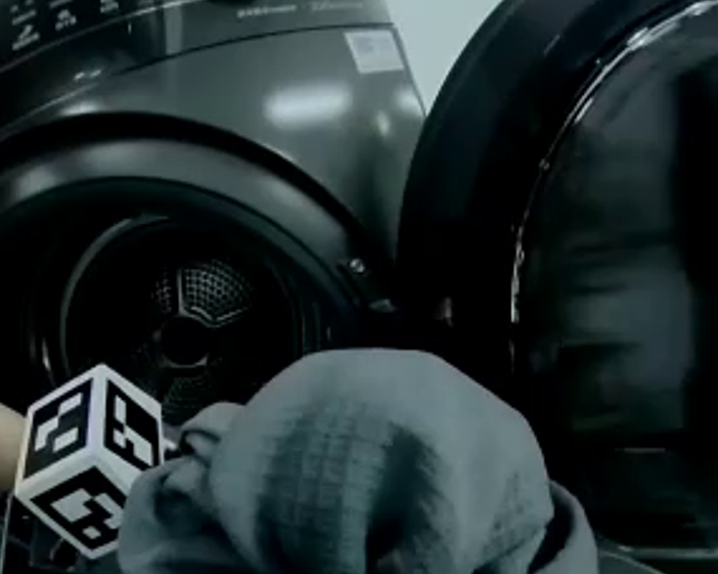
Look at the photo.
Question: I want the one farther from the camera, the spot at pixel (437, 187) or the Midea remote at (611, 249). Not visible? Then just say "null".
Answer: null

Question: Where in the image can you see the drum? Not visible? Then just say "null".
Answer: (190, 313)

